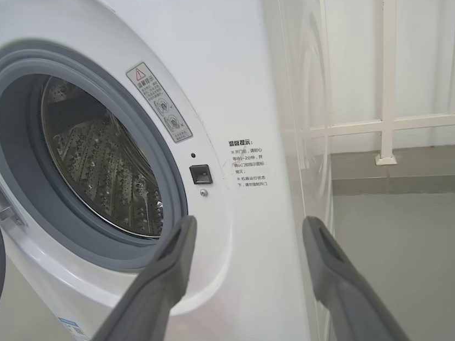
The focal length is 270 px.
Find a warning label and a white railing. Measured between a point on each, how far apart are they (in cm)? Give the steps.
Warning label: pixel (140, 76), depth ≈ 25.8 cm
White railing: pixel (424, 121), depth ≈ 90.7 cm
Gap across the image ≈ 73.8 cm
Depth gap = 90.7 − 25.8 = 64.9 cm
Straight-line distance = √(gap across the image² + depth gap²) = √(73.8² + 64.9²) = 98.3 cm
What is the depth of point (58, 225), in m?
0.452
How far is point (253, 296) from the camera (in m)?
0.324
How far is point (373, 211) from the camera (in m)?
0.921
